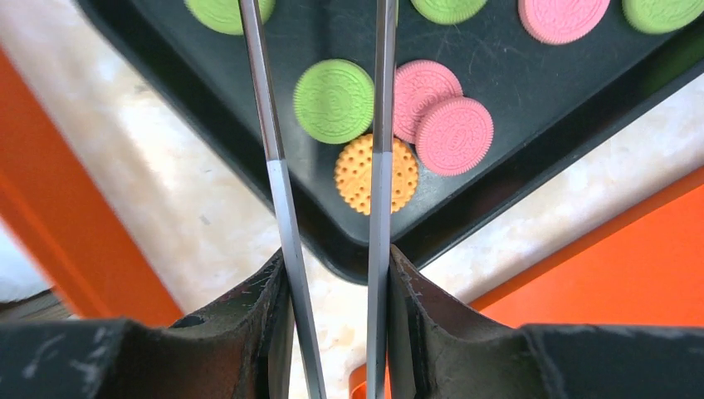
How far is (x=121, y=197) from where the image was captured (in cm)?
21.9

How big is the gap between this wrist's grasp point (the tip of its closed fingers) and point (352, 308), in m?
0.115

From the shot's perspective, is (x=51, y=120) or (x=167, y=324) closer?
(x=51, y=120)

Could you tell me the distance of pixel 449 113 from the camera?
0.631 feet

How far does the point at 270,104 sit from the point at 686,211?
0.268 meters

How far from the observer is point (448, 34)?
0.626 ft

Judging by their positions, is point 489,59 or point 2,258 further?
point 2,258

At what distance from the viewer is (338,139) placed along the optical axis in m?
0.201

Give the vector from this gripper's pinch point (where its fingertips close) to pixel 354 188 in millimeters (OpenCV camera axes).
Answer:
(5, -28, 59)

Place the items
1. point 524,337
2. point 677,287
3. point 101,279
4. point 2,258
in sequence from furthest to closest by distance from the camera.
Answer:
point 677,287 > point 2,258 > point 101,279 > point 524,337

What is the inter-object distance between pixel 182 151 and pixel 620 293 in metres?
0.305

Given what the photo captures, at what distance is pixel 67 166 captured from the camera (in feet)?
0.644

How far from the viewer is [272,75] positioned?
0.197 meters

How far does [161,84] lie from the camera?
175mm

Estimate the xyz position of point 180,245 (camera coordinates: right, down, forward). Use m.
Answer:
(-0.111, 0.028, 0.231)

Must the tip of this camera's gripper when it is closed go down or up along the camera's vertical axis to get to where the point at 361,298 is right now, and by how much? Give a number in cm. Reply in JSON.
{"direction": "down", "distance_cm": 4.6}

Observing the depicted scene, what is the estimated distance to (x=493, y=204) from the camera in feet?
0.666

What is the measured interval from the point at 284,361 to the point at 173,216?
0.516 feet

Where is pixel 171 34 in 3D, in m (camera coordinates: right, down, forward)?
(-0.096, -0.089, 0.189)

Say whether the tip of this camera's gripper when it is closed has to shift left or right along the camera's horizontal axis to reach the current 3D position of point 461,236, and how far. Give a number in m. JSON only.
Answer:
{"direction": "right", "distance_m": 0.066}

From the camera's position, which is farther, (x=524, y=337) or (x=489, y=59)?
(x=489, y=59)

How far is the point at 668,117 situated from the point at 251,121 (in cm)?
24.4

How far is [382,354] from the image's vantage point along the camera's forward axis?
0.400 feet

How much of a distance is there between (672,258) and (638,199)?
53 mm

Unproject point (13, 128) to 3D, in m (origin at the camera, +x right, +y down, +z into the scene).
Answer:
(-0.167, -0.036, 0.175)

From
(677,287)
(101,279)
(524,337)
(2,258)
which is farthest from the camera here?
(677,287)

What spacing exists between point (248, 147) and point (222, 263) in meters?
0.084
